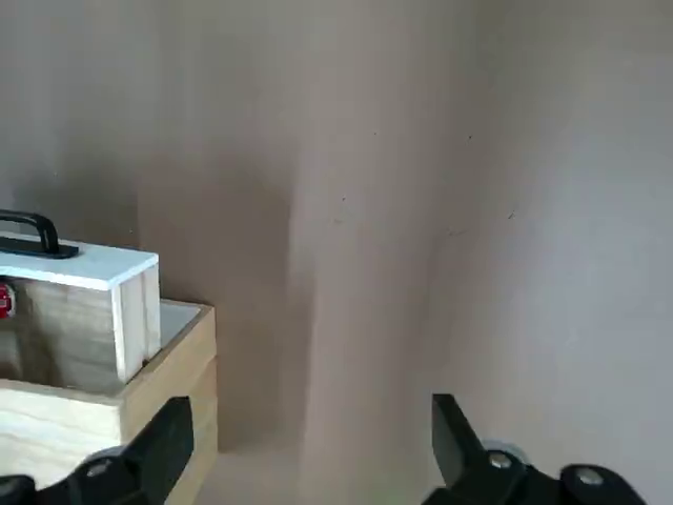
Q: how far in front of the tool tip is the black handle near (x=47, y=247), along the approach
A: Around 223 mm.
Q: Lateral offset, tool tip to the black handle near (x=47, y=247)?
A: Left 261 mm.
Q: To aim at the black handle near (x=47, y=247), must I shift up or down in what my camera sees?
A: Up.
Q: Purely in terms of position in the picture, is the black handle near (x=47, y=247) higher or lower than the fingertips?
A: Higher.
